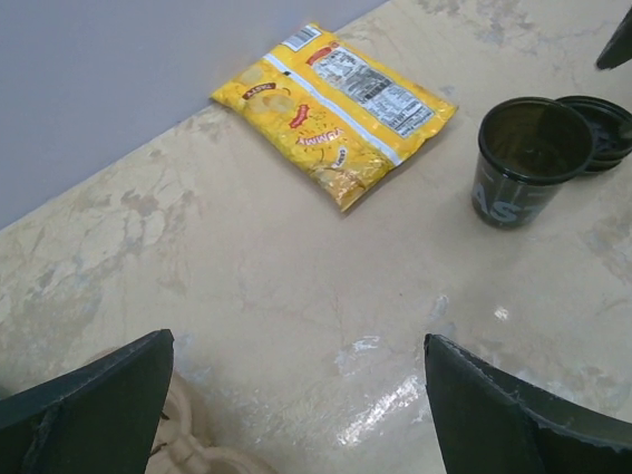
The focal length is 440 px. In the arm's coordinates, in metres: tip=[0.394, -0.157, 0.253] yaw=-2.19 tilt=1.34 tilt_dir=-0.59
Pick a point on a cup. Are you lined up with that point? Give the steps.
Cup: pixel (534, 139)
Going straight down, the gripper lands at: (345, 438)
Error right in the image ≈ 0.191 m
Error up in the image ≈ 0.249 m
Image right, in the arm's axes = (cos(yaw), sin(yaw)) = (cos(-2.19), sin(-2.19)) = (-0.580, -0.814)
Image up, in the arm's axes = (-sin(yaw), cos(yaw)) = (0.814, -0.580)
Move = error right × image right + error up × image up = 0.191 × (-0.580, -0.814) + 0.249 × (0.814, -0.580) = (0.092, -0.300) m
New position = tip + move = (0.394, -0.157) + (0.092, -0.300) = (0.486, -0.457) m
Distance to move = √(0.092² + (-0.300)²) = 0.314 m
Lined up (within 0.02 m)? 0.314 ≥ 0.02, so no
